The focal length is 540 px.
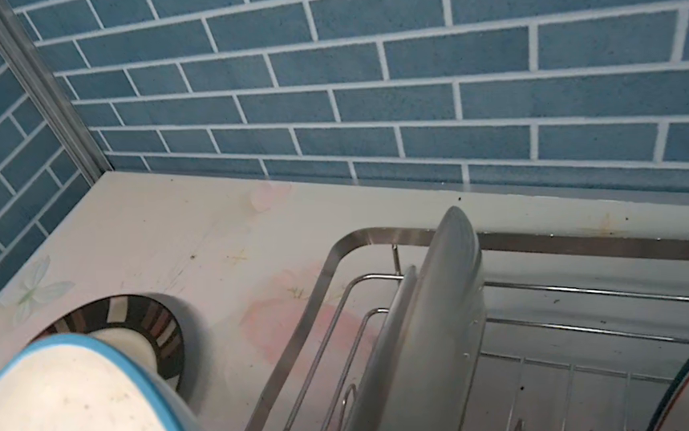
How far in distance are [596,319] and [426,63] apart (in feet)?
0.815

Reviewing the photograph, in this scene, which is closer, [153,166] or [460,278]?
[460,278]

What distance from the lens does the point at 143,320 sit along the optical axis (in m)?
0.506

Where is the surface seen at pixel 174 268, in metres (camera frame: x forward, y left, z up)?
(0.587, 0.191, -0.057)

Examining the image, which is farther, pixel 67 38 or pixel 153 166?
pixel 153 166

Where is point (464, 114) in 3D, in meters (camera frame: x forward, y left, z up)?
(0.540, -0.105, 0.080)

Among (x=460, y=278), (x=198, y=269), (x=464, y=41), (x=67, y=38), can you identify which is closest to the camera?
(x=460, y=278)

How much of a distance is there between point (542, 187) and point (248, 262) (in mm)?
288

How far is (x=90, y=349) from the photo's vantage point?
0.129 metres

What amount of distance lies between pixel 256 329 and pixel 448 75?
0.270 m

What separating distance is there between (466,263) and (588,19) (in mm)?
306

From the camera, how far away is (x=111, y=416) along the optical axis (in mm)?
128

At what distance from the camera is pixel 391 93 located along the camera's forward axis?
0.557m

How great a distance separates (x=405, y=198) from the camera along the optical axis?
566mm

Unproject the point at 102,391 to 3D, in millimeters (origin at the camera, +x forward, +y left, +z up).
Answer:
(129, 63, -43)

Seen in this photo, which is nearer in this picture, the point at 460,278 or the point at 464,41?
the point at 460,278

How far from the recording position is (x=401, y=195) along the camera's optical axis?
1.870 feet

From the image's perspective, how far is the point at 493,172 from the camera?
1.863 feet

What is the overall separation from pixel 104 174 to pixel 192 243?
27.1 cm

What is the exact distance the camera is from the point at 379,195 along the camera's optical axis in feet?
1.903

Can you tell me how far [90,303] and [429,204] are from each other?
36.1 cm

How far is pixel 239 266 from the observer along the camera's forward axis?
0.560 meters

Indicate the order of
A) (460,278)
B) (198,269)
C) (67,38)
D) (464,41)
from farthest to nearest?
(67,38)
(198,269)
(464,41)
(460,278)
